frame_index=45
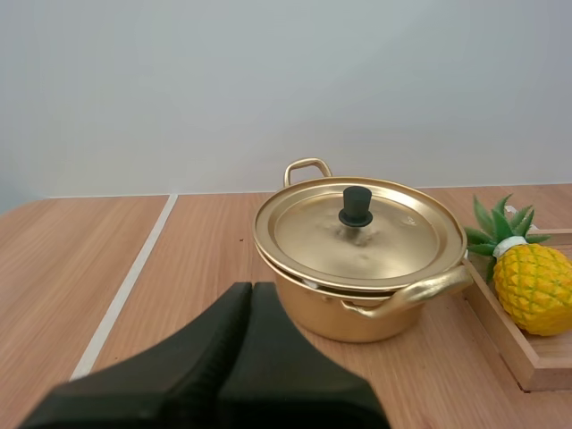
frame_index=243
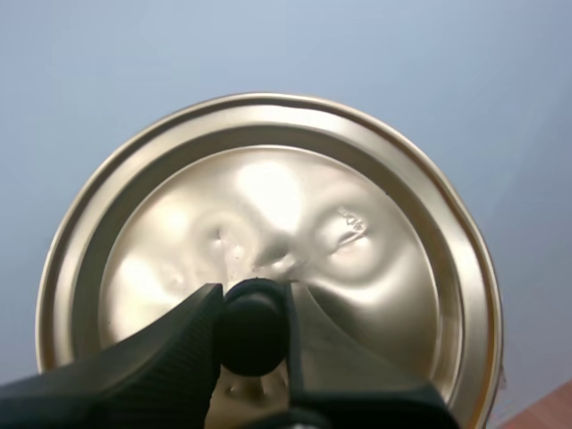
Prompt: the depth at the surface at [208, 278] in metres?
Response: 0.147

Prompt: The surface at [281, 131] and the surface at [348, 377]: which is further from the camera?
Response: surface at [281, 131]

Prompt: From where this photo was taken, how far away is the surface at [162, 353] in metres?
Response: 0.074

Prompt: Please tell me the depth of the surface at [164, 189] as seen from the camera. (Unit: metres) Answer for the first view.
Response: 0.488

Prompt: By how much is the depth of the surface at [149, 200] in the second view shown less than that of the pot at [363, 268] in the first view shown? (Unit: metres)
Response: 0.078

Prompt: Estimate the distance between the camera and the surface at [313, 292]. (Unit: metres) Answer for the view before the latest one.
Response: 0.228

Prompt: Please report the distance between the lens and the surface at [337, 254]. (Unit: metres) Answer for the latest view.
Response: 0.148

